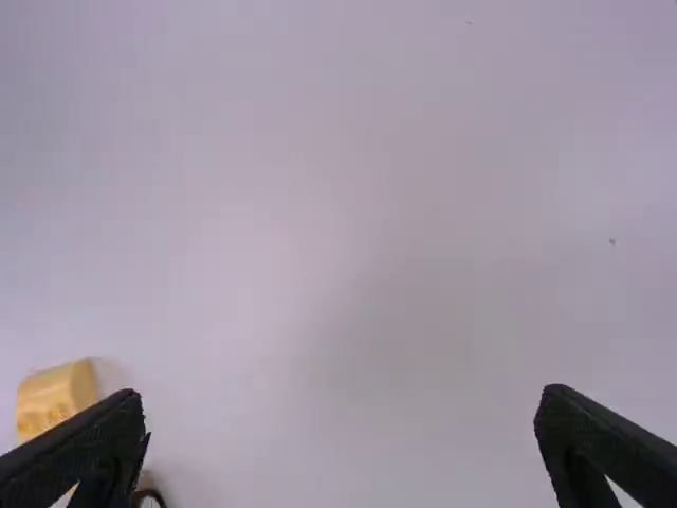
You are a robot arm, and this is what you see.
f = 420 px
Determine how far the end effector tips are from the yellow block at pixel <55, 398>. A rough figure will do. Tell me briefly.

About 7 in from the yellow block at pixel <55, 398>.

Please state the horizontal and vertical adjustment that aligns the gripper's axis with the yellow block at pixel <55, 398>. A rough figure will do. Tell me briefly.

Move 6 in left and 3 in down.

